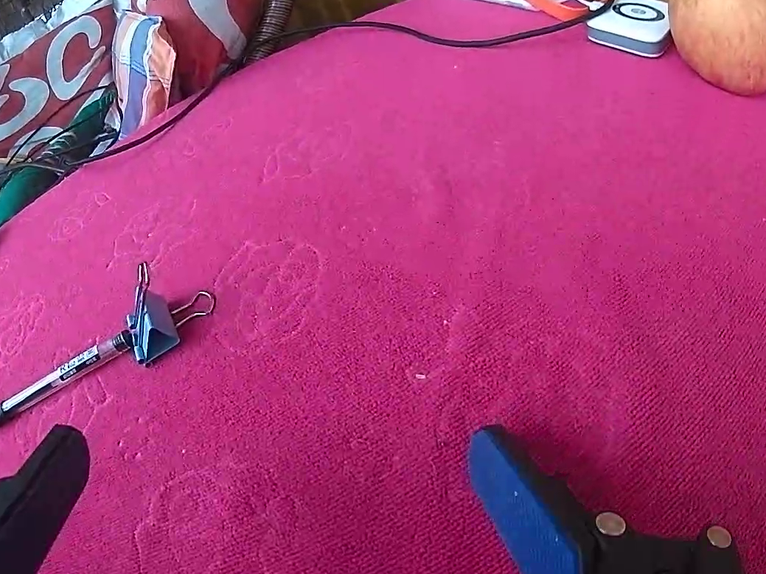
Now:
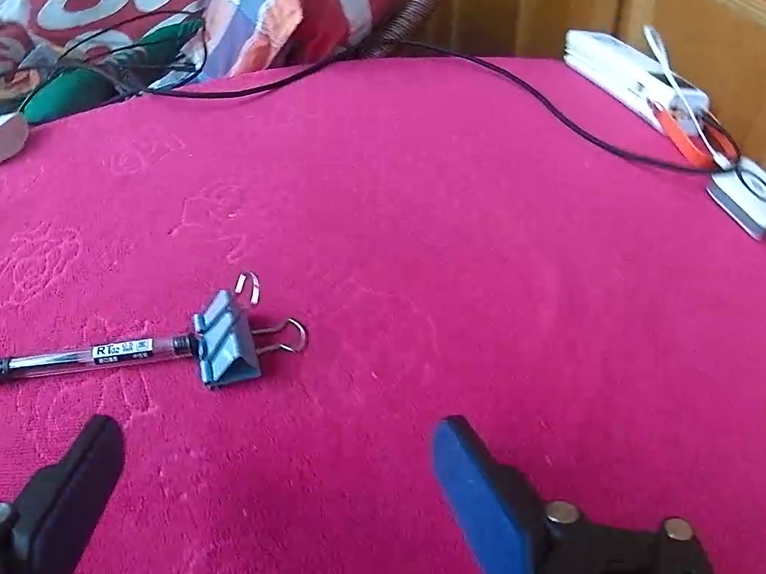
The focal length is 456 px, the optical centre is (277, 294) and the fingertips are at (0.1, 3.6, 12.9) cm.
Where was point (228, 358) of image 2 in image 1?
[147, 334]
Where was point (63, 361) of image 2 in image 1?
[39, 388]
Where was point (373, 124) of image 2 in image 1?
[257, 117]
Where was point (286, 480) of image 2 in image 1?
[212, 416]
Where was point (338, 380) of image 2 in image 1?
[243, 323]
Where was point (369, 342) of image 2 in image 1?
[265, 284]
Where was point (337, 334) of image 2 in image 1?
[238, 288]
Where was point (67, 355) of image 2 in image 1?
[41, 382]
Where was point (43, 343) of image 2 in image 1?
[27, 385]
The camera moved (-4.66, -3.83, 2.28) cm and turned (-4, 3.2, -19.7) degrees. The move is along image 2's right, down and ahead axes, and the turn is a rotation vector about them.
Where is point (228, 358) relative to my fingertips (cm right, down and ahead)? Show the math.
In image 1: (147, 334)
Lens distortion: small
Corrected for the turn = (147, 334) rotated by (4, -3.2, 19.7) degrees = (119, 252)
Disparity in x = 119 − 228 = -109 px
Pixels from centre = 119 − 277 = -158 px
Depth = (focal length × move right − pixels from centre × move ahead) / disparity = (456 × (-4.66) − (-158) × 2.28) / (-109) = (-2124.96 − (-360.24)) / (-109) = -1764.72 / (-109) = 16.2 cm
Right of the camera = (x − centre x) × depth / focal length = (228 − 277) × 16.2 / 456 = -1.7 cm
Down from the camera = (y − centre y) × depth / focal length = (358 − 294) × 16.2 / 456 = 2.3 cm
Offset = (right, down, depth) − fingertips = (-1.7, 2.3, 16.2) − (0.1, 3.6, 12.9) = (-1.8, -1.3, 3.3) cm
Between the fingers? no
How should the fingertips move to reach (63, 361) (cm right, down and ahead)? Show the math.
In image 1: (39, 388)
Lens distortion: large, but it has little effect on this depth
Corrected for the turn = (39, 388) rotated by (4, -3.2, 19.7) degrees = (-6, 266)
Disparity in y = 266 − 361 = -95 px
Pixels from centre = 266 − 294 = -28 px
Depth = (focal length × move down − pixels from centre × move ahead) / disparity = (456 × (-3.83) − (-28) × 2.28) / (-95) = (-1746.48 − (-63.84)) / (-95) = -1682.64 / (-95) = 17.7 cm
Right of the camera ≈ -9.1 cm
Down from the camera ≈ 2.9 cm
Offset = (right, down, depth) − fingertips = (-9.1, 2.9, 17.7) − (0.1, 3.6, 12.9) = (-9.2, -0.7, 4.8) cm
Between the fingers? no
